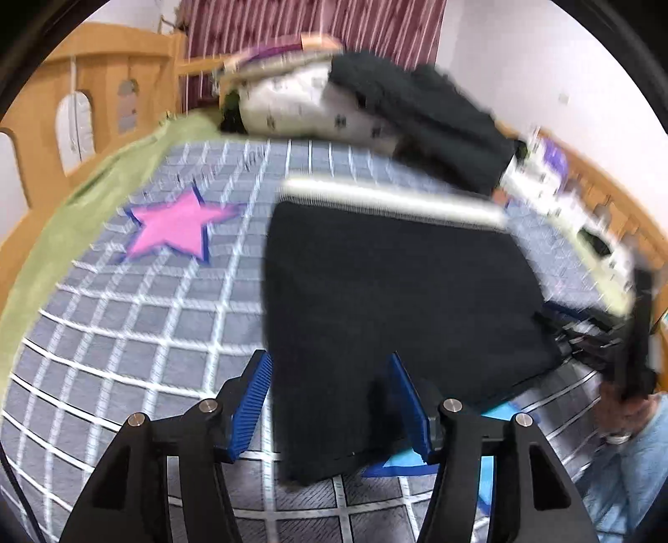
How far is it from the checked bedspread at x=125, y=334 over to the black pants at x=397, y=293, in m? A rough figure will do. Format: JSON Answer: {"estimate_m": 0.23}
Give me the range from the camera to the checked bedspread at x=125, y=334. I need it in m. A rough figure will do. Format: JSON Answer: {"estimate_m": 0.16}
From where this photo was taken, how far away is the black pants at x=397, y=293, in m? A rough figure will do. Format: JSON Answer: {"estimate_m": 0.20}
Is point x=152, y=336 farther from the camera than point x=314, y=411, or is it the other way around? Format: JSON Answer: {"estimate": "point x=152, y=336"}
Point x=332, y=97 closer than 0.2 m to the lens? Format: JSON Answer: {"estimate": false}
Please tell me the depth of point x=371, y=247 as seen from the camera. I need it in m. A rough figure will do. Format: JSON Answer: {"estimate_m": 0.23}
the depth at point x=128, y=326, in m? A rough figure will do. Format: JSON Answer: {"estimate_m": 0.17}
